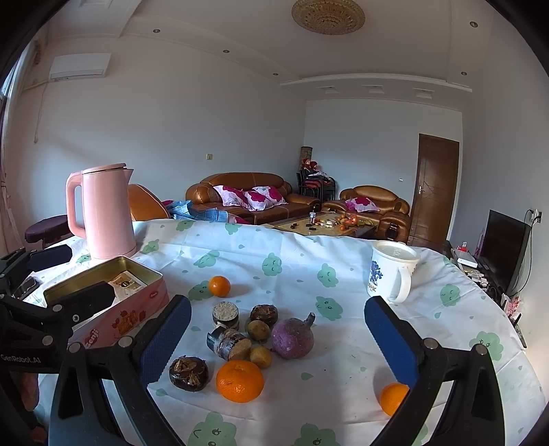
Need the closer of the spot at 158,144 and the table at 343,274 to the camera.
The table at 343,274
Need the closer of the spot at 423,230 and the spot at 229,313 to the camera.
The spot at 229,313
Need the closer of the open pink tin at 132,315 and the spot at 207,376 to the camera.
The spot at 207,376
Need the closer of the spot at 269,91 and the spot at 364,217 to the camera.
The spot at 364,217
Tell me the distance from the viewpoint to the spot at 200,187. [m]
About 2.58 metres
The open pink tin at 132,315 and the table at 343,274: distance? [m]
About 0.40 metres
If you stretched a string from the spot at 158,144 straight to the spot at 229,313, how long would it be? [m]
About 2.71 metres
